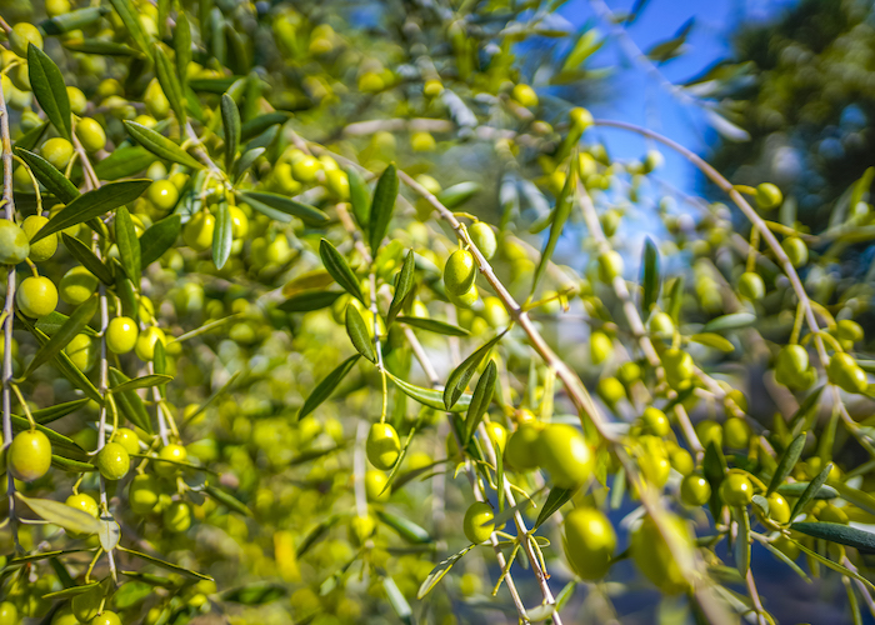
Input: Taking the green olive at pixel 589,543 as the reference, how far behind it is the narrow green leaf at pixel 556,225 in depth? Measure in centimetres.
Output: Roughly 4.0 cm
Input: How much distance lies between the green olive at pixel 589,543 and the narrow green leaf at pixel 556,225, point to point? Measure in centimetres.
Output: Roughly 9.3 cm
Input: If you measured straight from the spot at 214,230 to the spot at 89,133 with a ruler, what would you get? Measure in centimetres.
Output: Roughly 7.3 cm
Input: How far does the camera sit from the spot at 89,133? Measure in centimetres.
Output: Roughly 22.7 cm
Input: depth from camera for the spot at 214,230
Measure in centimetres.
Output: Roughly 21.5 cm
Input: So how far away from us is the spot at 824,510 in this picture? Measure in centimetres.
Output: Roughly 23.4 cm
